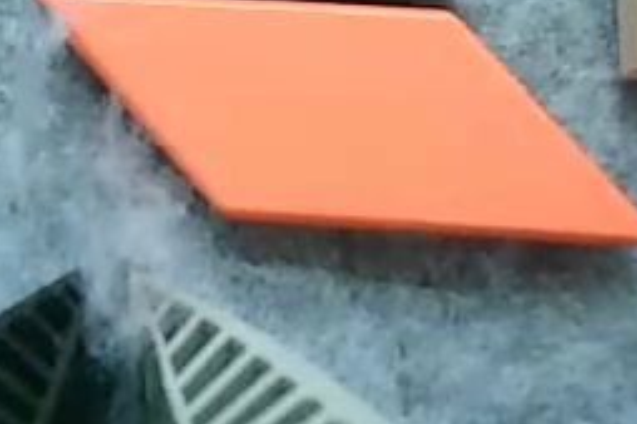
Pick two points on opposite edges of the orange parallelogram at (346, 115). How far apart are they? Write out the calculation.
Physical size: about 2.5 cm
Endpoints: (339, 226), (354, 5)
Apparent size = sqrt((354 - 339)^2 + (226 - 5)^2) = 222 px
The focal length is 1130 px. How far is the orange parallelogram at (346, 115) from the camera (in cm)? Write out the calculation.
Distance from the camera = focal length * physical size / apparent size = 1130 * 2.5 / 222 = 12.7 cm
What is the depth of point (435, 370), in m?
0.13
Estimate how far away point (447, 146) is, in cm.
12.4
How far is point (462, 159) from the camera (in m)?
0.12
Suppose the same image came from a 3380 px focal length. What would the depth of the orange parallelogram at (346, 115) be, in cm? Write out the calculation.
Distance from the camera = focal length * physical size / apparent size = 3380 * 2.5 / 222 = 38.1 cm
